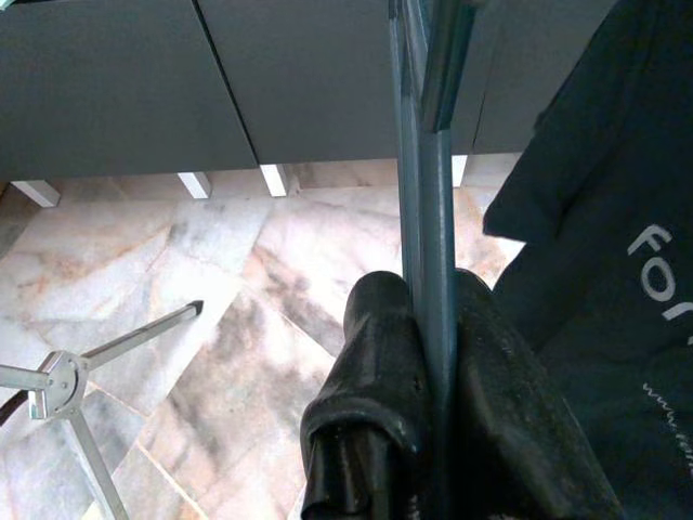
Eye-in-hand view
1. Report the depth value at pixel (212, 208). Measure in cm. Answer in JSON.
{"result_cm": 107.0}
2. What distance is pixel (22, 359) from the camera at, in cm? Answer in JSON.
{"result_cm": 92.0}
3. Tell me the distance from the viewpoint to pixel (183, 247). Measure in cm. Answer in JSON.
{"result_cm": 102.1}
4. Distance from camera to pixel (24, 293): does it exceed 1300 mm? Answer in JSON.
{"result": false}
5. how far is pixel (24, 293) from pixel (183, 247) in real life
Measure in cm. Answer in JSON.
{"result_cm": 38.2}
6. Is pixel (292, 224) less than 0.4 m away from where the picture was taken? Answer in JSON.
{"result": false}
